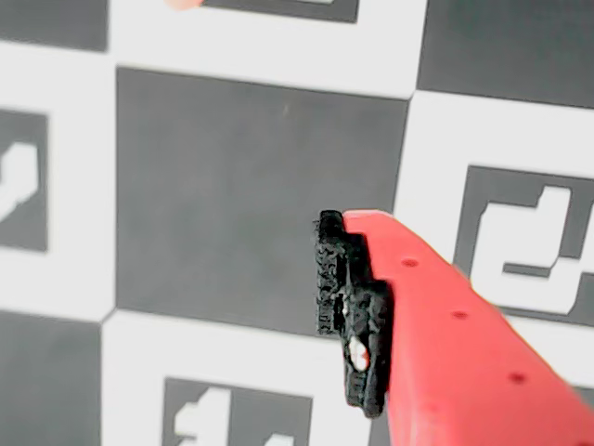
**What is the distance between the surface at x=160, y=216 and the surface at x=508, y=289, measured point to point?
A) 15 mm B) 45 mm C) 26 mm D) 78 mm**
D)

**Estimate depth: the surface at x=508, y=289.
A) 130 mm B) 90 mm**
A)

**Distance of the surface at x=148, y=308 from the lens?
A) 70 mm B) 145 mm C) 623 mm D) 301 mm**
B)

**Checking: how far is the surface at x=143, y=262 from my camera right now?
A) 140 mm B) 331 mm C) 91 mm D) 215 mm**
A)

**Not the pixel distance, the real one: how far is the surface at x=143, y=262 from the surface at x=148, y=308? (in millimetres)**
13 mm

